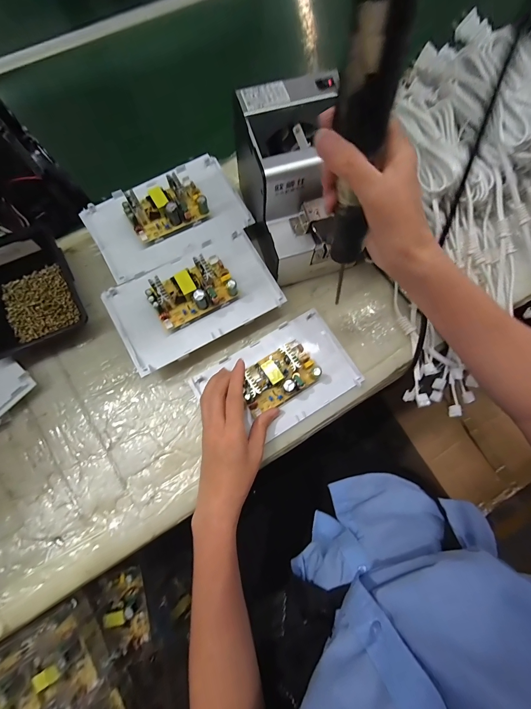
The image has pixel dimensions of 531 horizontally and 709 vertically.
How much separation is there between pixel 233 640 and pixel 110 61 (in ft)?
3.637

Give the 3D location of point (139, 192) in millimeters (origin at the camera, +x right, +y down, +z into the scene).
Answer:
(-165, -212, 387)

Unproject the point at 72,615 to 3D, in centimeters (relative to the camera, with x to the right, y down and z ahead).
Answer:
(-24.5, 33.1, 37.4)

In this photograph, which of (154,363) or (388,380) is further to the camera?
(388,380)

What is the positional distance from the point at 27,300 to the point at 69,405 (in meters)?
0.154

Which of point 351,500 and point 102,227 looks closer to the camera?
point 102,227

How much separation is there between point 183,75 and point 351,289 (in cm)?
79.4

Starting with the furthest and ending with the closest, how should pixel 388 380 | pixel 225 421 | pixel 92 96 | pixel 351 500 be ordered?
pixel 92 96
pixel 351 500
pixel 388 380
pixel 225 421

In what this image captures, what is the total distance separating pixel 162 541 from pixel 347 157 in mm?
596

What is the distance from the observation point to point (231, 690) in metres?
0.278

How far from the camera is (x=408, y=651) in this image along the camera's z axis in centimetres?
21.1

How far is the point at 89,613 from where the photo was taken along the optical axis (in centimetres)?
38.8

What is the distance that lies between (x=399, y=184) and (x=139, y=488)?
41.1 centimetres

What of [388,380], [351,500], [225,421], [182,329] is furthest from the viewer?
[351,500]

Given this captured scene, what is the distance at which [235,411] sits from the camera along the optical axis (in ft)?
1.056

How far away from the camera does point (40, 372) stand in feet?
1.271

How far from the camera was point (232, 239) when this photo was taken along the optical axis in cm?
39.0

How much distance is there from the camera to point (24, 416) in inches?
14.63

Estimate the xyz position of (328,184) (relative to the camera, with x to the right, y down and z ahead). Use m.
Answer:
(0.058, -0.157, 0.273)

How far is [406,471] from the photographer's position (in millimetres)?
838

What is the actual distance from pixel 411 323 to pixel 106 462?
432 millimetres

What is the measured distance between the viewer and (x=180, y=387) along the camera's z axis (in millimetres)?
385

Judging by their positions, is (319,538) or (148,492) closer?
(148,492)
